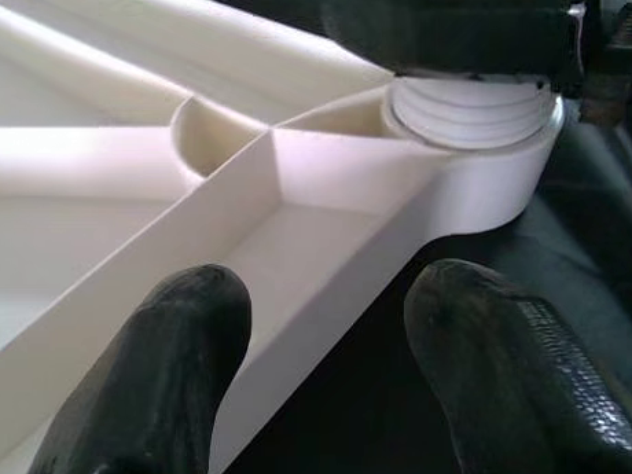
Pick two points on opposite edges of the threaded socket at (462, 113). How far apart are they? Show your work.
Actual span ≈ 4.6 cm
Opposite edges: (390, 111), (549, 116)
Apparent span = sqrt((549 - 390)^2 + (116 - 111)^2) = 159 px
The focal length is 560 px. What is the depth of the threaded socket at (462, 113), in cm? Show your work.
Distance = focal length * actual span / apparent span = 560 * 4.6 / 159 = 16.2 cm
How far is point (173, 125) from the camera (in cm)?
17.6
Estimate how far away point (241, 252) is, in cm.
16.3
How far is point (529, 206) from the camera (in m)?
0.190
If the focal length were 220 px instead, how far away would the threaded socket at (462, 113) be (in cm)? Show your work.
Distance = focal length * actual span / apparent span = 220 * 4.6 / 159 = 6.4 cm
